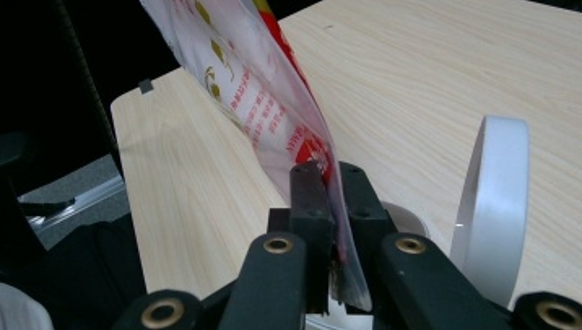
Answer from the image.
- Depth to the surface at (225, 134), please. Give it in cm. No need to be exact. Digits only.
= 45
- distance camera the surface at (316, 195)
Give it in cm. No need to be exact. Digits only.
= 9
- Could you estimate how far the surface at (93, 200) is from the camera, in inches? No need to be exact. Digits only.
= 54
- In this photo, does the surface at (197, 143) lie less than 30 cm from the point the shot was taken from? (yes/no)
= no
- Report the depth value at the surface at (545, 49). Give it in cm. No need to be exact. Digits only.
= 41
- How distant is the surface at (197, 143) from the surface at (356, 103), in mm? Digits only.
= 206
